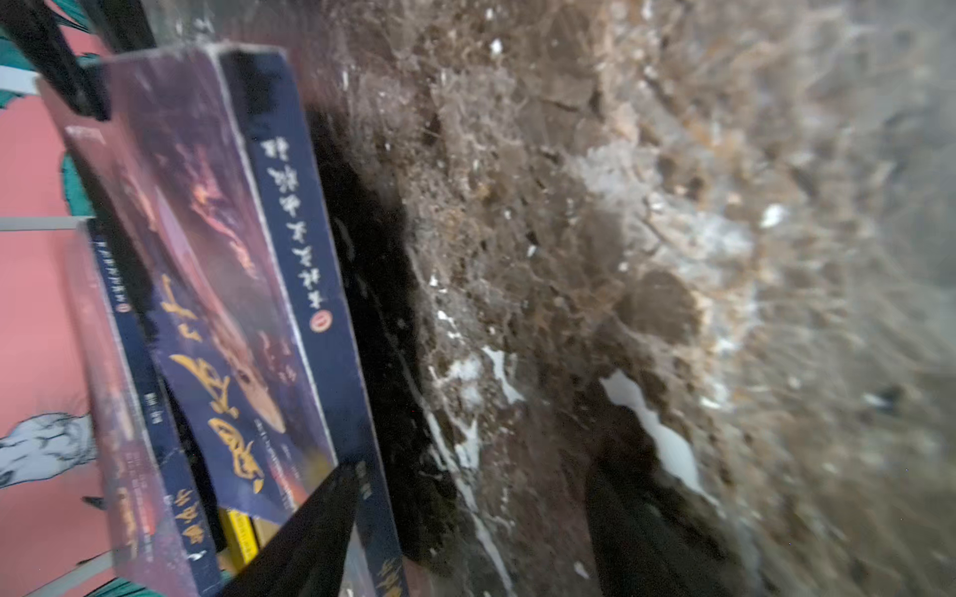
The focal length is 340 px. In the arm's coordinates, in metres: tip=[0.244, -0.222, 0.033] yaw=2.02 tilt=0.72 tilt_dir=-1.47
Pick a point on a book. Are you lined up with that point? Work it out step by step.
Book: pixel (197, 162)
Spot straight below the gripper: (509, 440)
Error right in the image ~ -0.040 m
Error up in the image ~ 0.079 m
Image right, in the arm's axes = (cos(yaw), sin(yaw)) = (cos(2.02), sin(2.02)) = (-0.434, 0.901)
Image up, in the arm's axes = (-sin(yaw), cos(yaw)) = (-0.901, -0.434)
Move = error right * image right + error up * image up = -0.040 * (-0.434, 0.901) + 0.079 * (-0.901, -0.434) = (-0.054, -0.070) m
Target = tip + move = (0.244, -0.222) + (-0.054, -0.070) = (0.190, -0.292) m
Length of the move = sqrt((-0.054)**2 + (-0.070)**2) = 0.088 m
Lined up (within 0.02 m)? 0.088 >= 0.02, so no
